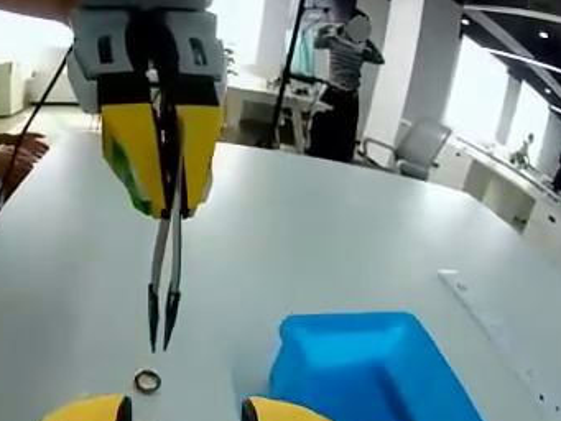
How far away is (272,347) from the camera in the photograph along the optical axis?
25.8cm

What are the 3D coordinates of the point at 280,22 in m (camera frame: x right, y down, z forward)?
(0.134, -2.393, 4.013)

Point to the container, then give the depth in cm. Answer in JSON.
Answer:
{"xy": [385, 400], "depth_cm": 23.5}

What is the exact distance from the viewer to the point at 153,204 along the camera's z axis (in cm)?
11.8

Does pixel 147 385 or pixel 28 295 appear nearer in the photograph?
pixel 147 385

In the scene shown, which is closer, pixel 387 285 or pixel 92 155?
pixel 387 285

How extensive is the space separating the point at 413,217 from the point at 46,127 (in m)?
3.428

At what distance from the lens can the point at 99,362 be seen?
19.2 cm

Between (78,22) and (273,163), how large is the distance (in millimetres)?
562

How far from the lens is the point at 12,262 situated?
9.58 inches

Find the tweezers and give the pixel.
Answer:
(175, 259)

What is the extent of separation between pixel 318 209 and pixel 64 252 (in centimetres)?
36.7

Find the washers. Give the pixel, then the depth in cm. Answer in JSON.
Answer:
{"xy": [148, 380], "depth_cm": 19.5}

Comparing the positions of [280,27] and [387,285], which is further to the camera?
[280,27]

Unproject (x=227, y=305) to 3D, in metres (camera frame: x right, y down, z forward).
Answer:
(-0.044, 0.081, 0.288)

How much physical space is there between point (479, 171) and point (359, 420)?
3.188 m

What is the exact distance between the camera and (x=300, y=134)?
2393 millimetres

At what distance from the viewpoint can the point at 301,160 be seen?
781 mm

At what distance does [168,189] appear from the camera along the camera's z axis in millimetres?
126

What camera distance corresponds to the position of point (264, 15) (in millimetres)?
3941
